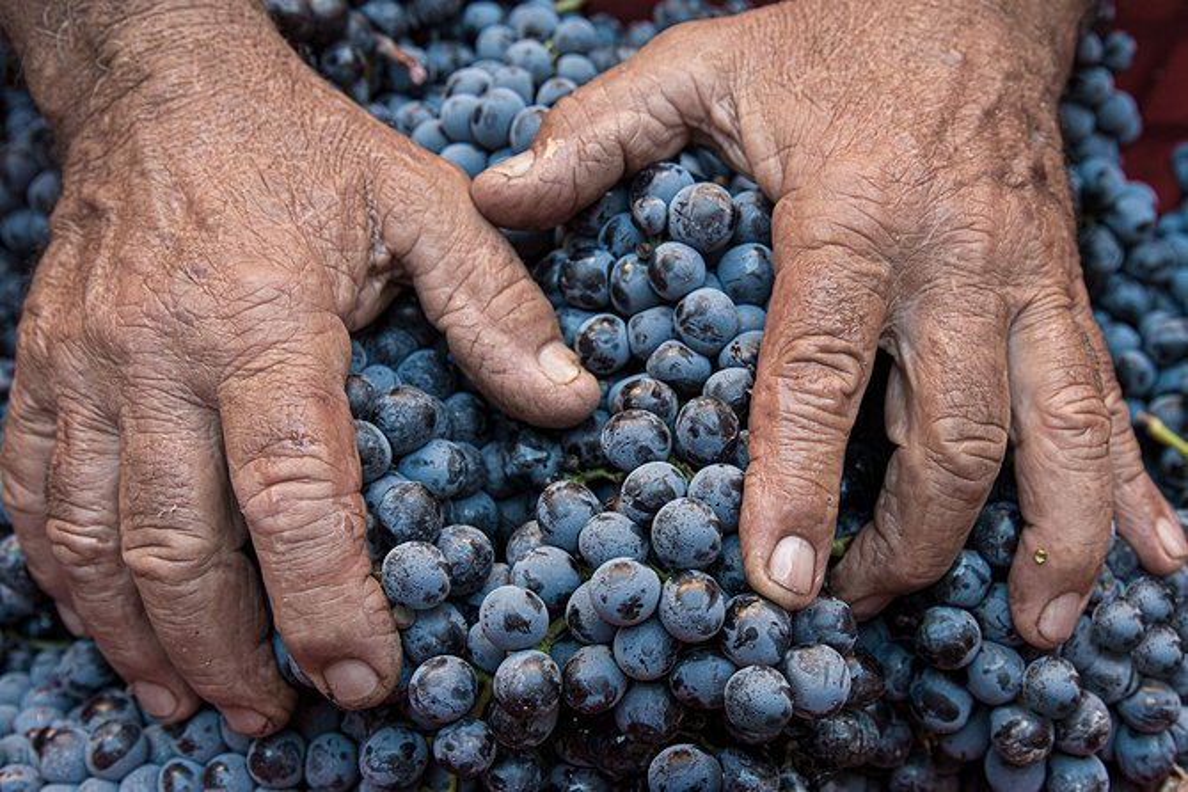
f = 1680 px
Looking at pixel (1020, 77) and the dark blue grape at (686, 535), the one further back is pixel (1020, 77).
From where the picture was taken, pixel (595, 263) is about 388mm away.
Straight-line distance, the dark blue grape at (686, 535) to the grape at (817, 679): 38mm.
